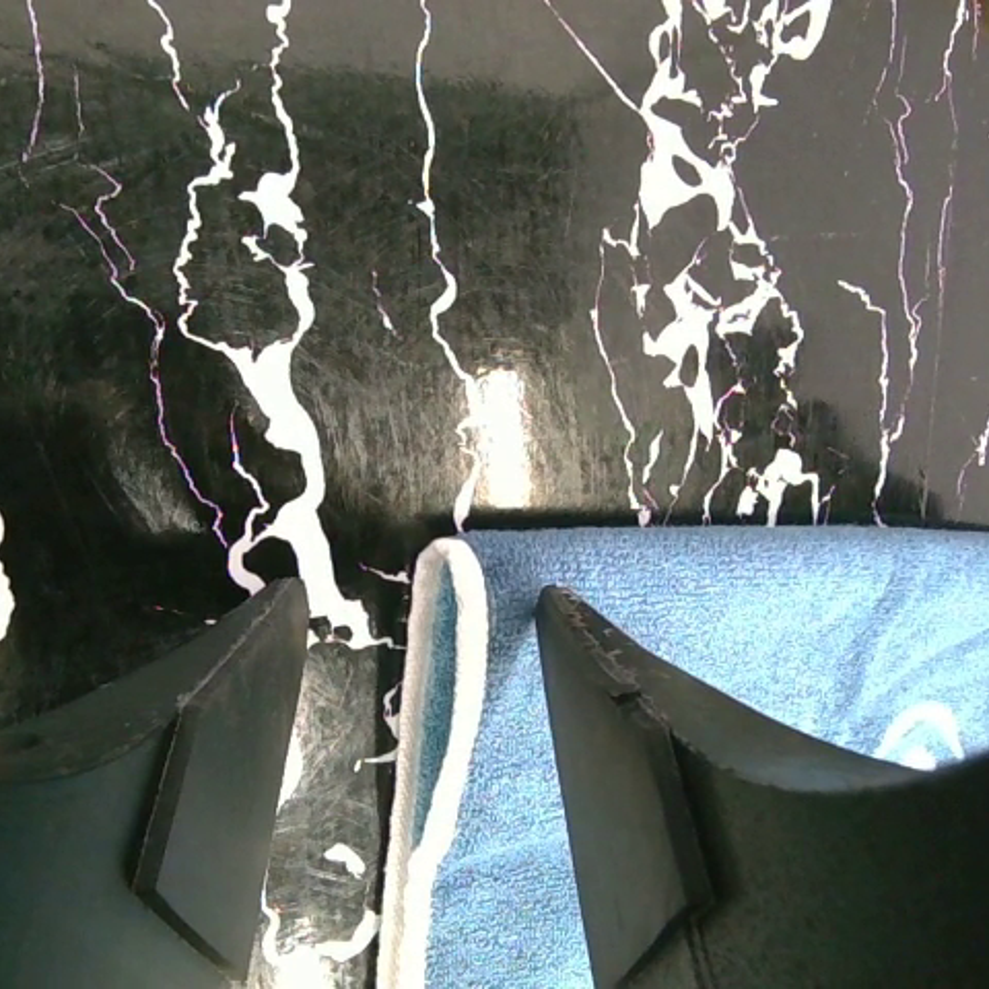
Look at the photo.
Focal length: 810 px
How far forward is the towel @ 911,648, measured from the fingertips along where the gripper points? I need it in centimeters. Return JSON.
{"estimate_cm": 3.3}
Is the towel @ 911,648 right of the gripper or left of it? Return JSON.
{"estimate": "right"}
